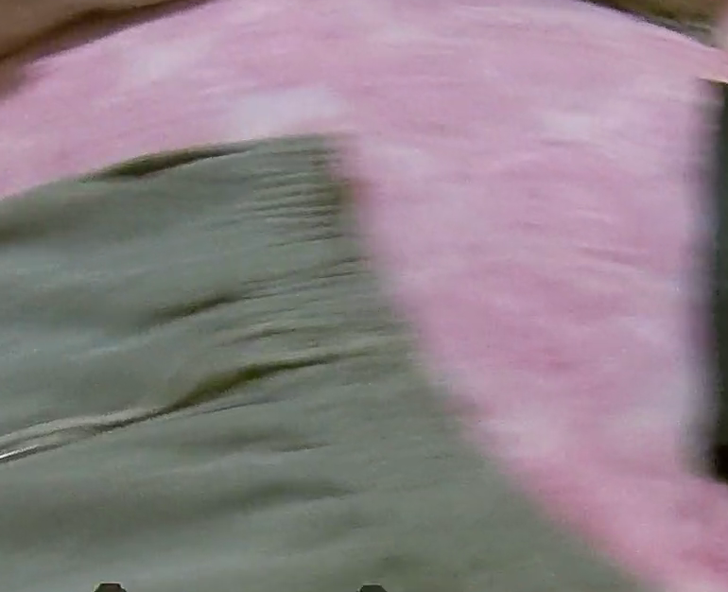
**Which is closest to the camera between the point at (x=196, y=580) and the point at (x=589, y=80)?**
point at (x=196, y=580)

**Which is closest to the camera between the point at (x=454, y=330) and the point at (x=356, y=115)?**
point at (x=454, y=330)

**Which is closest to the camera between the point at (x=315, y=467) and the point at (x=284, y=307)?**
point at (x=315, y=467)

